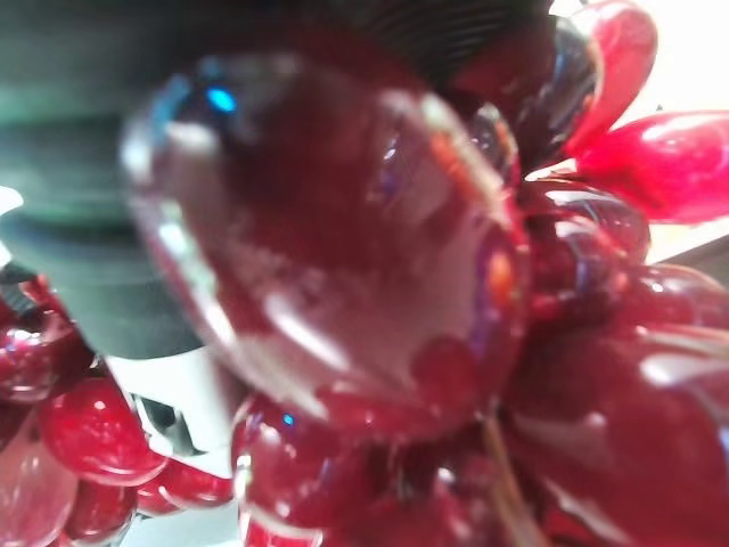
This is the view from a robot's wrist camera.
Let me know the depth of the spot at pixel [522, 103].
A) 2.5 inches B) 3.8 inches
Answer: A
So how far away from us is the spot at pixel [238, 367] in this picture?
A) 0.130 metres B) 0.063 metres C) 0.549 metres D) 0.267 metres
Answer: B
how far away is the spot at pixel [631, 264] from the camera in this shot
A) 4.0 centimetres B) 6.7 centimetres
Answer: B
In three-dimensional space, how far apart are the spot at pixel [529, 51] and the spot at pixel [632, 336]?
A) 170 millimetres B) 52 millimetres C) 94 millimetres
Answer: B
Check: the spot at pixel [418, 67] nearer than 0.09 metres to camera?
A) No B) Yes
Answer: B
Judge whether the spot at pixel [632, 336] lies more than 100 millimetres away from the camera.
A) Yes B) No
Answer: B
